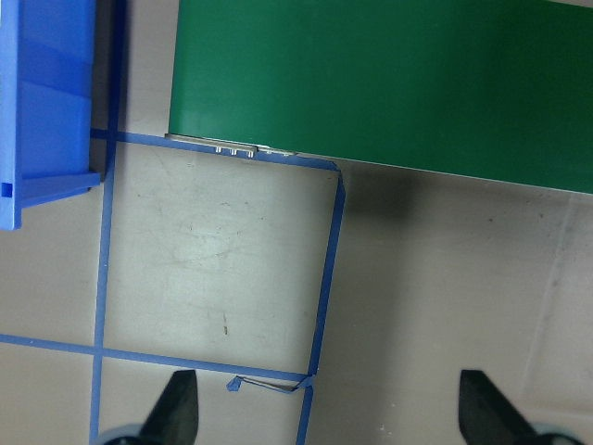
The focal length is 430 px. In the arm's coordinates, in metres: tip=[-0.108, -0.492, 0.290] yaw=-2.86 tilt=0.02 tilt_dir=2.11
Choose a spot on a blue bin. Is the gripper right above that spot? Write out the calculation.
Blue bin: pixel (46, 34)
Spot straight below the gripper: (311, 242)
Offset right in the image ≈ -0.208 m
Offset up in the image ≈ 0.188 m
Image right, in the arm's axes = (cos(yaw), sin(yaw)) = (cos(-2.86), sin(-2.86)) = (-0.961, -0.278)
Image up, in the arm's axes = (-sin(yaw), cos(yaw)) = (0.278, -0.961)
Move = offset right × image right + offset up × image up = -0.208 × (-0.961, -0.278) + 0.188 × (0.278, -0.961) = (0.252, -0.123) m
Target = tip + move = (-0.108, -0.492) + (0.252, -0.123) = (0.144, -0.615) m
Length of the move = √(0.252² + (-0.123)²) = 0.280 m
Lined up (within 0.02 m)? 0.280 ≥ 0.02, so no
